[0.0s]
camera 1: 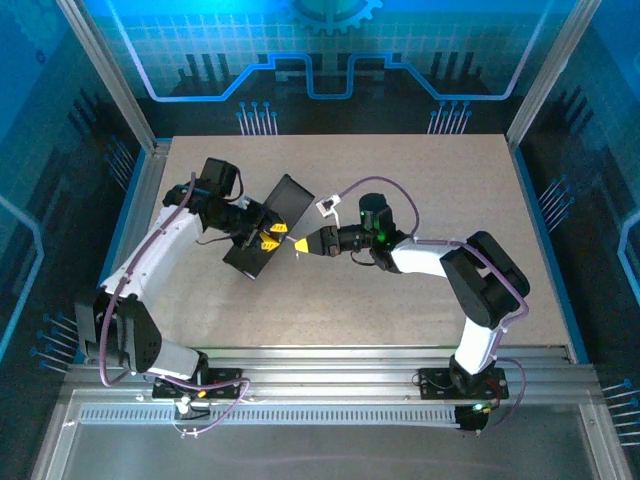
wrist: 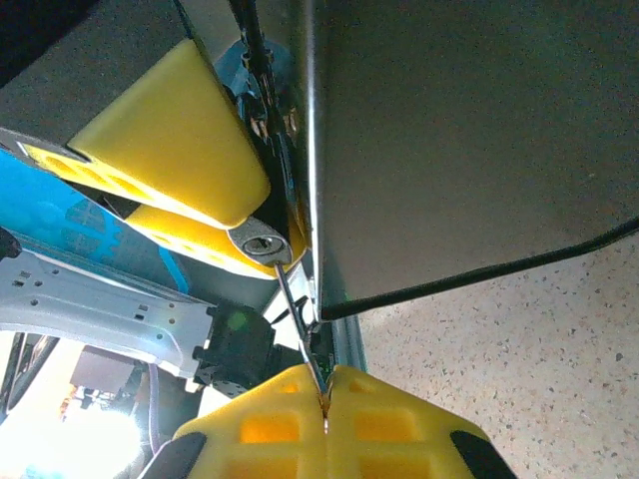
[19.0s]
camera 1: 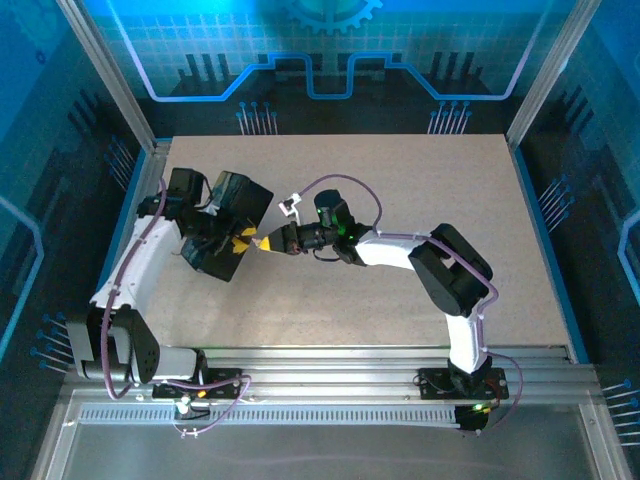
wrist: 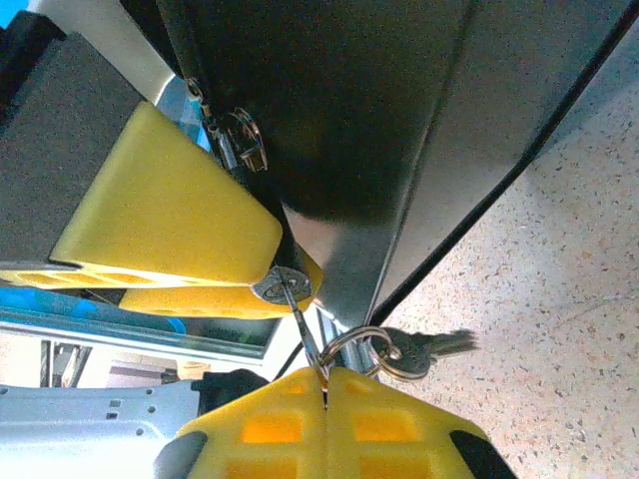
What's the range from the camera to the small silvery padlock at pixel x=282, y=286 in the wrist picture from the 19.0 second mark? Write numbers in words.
Ninety-six millimetres
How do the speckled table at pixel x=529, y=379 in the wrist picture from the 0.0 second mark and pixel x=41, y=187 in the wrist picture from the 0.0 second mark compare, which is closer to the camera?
The speckled table at pixel x=529, y=379 in the wrist picture from the 0.0 second mark
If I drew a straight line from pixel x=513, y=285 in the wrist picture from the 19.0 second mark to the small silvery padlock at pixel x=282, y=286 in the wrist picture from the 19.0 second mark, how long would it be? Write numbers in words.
Two hundred two millimetres
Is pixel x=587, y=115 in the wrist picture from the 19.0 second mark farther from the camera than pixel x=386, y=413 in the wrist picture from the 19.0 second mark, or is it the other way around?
Pixel x=587, y=115 in the wrist picture from the 19.0 second mark
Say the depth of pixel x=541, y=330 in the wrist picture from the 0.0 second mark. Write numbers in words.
Two hundred forty millimetres
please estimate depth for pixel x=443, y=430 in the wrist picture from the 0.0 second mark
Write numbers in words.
Sixty-three millimetres
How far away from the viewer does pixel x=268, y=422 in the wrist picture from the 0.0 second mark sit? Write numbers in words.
Seventy-three millimetres
